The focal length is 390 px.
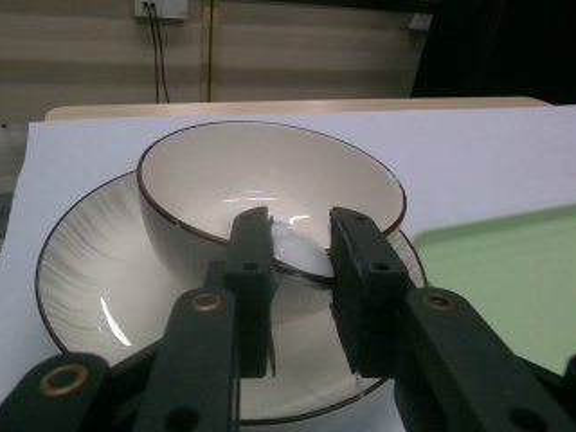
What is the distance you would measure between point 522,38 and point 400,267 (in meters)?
1.600

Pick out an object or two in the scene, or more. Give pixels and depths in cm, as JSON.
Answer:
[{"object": "bowl", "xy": [269, 189], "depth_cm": 22.3}, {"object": "plate", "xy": [98, 288], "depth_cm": 18.5}]

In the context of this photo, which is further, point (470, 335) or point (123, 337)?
point (123, 337)

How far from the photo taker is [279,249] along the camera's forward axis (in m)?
0.095

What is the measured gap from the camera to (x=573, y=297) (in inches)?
9.55

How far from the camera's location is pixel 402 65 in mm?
1736

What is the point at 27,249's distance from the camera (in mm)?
217

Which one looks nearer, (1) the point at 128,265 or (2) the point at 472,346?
(2) the point at 472,346

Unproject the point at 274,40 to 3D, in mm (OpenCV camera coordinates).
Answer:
(-53, -658, 1461)

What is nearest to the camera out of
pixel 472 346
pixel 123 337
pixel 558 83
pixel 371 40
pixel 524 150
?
pixel 472 346

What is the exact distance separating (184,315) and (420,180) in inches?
12.32

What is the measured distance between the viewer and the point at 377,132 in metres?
0.428

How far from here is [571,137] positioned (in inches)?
19.63

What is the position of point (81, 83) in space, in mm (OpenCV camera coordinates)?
(-702, -450, 1280)

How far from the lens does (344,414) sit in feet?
0.528

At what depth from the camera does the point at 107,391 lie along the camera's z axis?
0.185 ft

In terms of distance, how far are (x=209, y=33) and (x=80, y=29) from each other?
41.8 centimetres

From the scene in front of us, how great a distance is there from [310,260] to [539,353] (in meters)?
0.169
